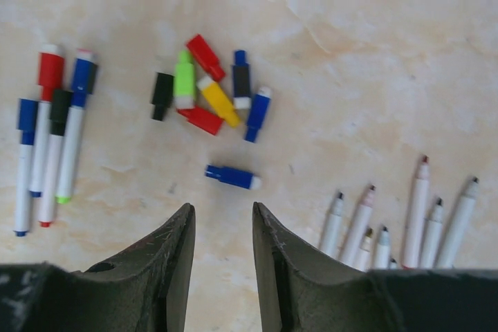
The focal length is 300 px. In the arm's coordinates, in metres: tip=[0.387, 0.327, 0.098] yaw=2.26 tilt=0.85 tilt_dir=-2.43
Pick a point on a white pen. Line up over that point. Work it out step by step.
White pen: at (460, 220)
Where the gripper would land: (228, 192)
Error right in the image ≈ 0.171 m
Error up in the image ≈ -0.019 m
Image right, in the arm's axes = (cos(yaw), sin(yaw)) = (cos(2.26), sin(2.26)) = (-0.636, 0.772)
Image up, in the arm's axes = (-sin(yaw), cos(yaw)) = (-0.772, -0.636)
Move = error right × image right + error up × image up = 0.171 × (-0.636, 0.772) + (-0.019) × (-0.772, -0.636) = (-0.094, 0.144) m
New position = tip + move = (0.387, 0.327) + (-0.094, 0.144) = (0.293, 0.471) m
Distance to move = √((-0.094)² + 0.144²) = 0.172 m
Already lined up (within 0.02 m)? 0.172 ≥ 0.02, so no
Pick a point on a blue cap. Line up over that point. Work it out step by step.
Blue cap: at (241, 53)
Where the gripper would land: (228, 192)
Error right in the image ≈ 0.009 m
Error up in the image ≈ 0.100 m
Image right, in the arm's axes = (cos(yaw), sin(yaw)) = (cos(2.26), sin(2.26)) = (-0.636, 0.772)
Image up, in the arm's axes = (-sin(yaw), cos(yaw)) = (-0.772, -0.636)
Move = error right × image right + error up × image up = 0.009 × (-0.636, 0.772) + 0.100 × (-0.772, -0.636) = (-0.083, -0.057) m
New position = tip + move = (0.387, 0.327) + (-0.083, -0.057) = (0.304, 0.270) m
Distance to move = √((-0.083)² + (-0.057)²) = 0.101 m
Already lined up (within 0.02 m)? 0.101 ≥ 0.02, so no
